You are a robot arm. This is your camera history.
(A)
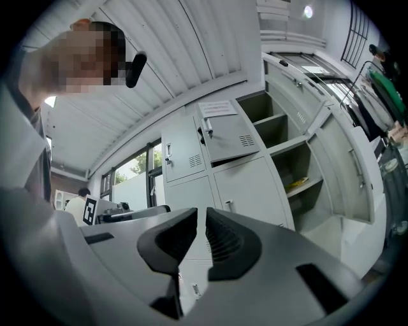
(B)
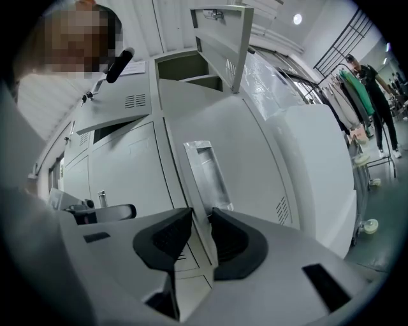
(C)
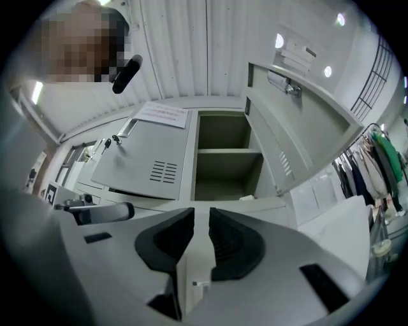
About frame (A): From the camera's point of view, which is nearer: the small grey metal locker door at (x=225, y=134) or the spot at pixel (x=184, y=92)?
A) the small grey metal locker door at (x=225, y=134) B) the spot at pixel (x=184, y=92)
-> A) the small grey metal locker door at (x=225, y=134)
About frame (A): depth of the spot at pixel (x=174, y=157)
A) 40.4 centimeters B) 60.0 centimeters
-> B) 60.0 centimeters
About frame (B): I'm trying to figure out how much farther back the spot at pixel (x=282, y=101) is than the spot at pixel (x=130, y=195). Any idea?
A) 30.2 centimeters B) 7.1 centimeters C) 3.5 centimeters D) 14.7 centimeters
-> D) 14.7 centimeters
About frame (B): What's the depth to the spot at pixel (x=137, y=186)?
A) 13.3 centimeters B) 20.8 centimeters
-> B) 20.8 centimeters
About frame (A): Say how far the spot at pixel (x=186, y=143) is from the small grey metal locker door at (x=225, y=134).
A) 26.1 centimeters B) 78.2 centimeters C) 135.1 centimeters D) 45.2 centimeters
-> A) 26.1 centimeters
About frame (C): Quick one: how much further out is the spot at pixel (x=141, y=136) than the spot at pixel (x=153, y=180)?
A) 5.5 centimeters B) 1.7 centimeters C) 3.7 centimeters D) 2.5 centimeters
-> A) 5.5 centimeters
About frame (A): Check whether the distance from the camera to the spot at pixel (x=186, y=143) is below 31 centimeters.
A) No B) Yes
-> A) No
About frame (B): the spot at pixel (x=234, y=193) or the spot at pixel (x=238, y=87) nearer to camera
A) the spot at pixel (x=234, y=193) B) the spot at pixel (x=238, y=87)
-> A) the spot at pixel (x=234, y=193)
